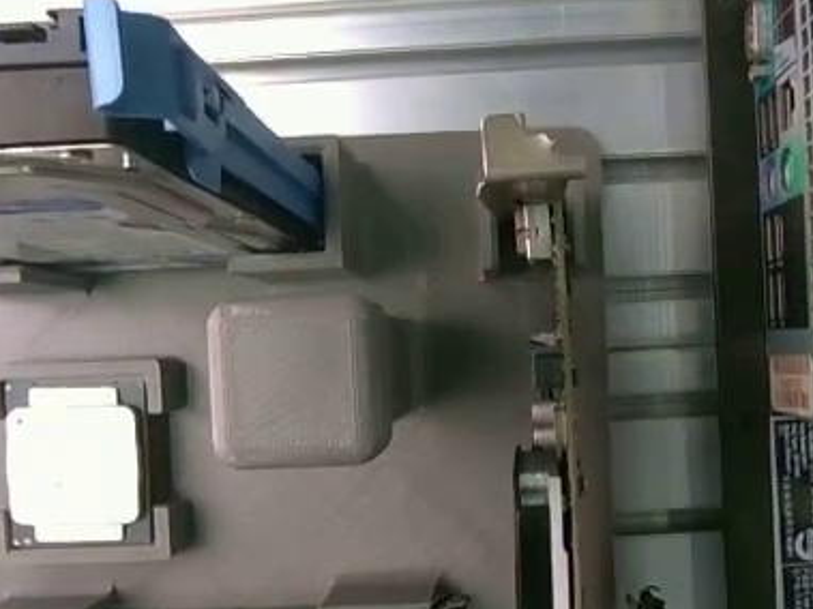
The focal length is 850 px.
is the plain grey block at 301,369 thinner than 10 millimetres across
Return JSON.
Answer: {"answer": false}
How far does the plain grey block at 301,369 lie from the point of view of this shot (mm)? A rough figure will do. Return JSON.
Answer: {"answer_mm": 141}
